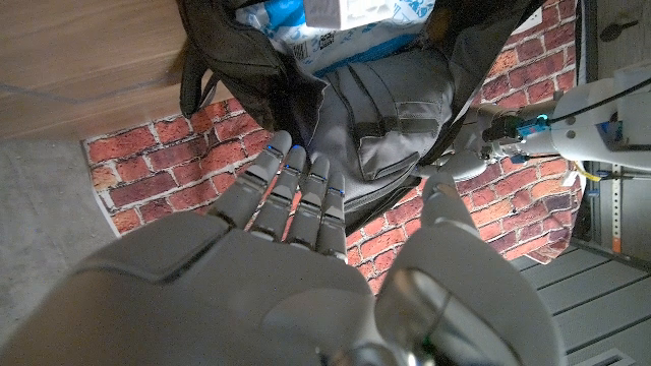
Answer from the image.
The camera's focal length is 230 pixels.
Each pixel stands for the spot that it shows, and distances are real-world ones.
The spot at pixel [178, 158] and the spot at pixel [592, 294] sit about 242.9cm from each other.
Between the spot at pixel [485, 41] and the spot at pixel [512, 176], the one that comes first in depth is the spot at pixel [485, 41].
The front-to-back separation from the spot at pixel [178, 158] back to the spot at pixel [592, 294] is 74.1cm.
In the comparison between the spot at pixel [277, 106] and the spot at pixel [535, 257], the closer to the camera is the spot at pixel [277, 106].
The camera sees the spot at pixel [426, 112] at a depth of 27.9cm.
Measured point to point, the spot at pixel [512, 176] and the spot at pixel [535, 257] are 34.1cm apart.
